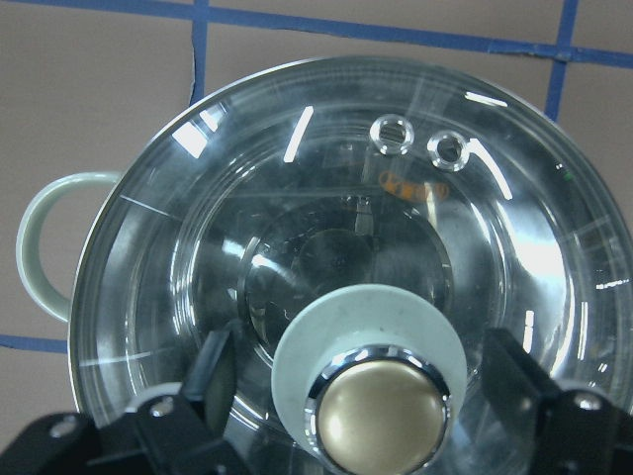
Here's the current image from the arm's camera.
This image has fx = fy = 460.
Measured from the camera, the spot at (326, 70) is 182 mm away.
The estimated distance from the spot at (134, 81) to the spot at (88, 410) is 210 mm.
Comparing how far the spot at (134, 81) and the spot at (88, 410) are from the camera, the nearer is the spot at (88, 410).
Looking through the camera, the spot at (616, 110) is about 313 mm away.
The distance from the camera to the spot at (217, 399) is 124 mm.
The straight-line distance between the spot at (149, 68) and the spot at (326, 70) is 174 mm.
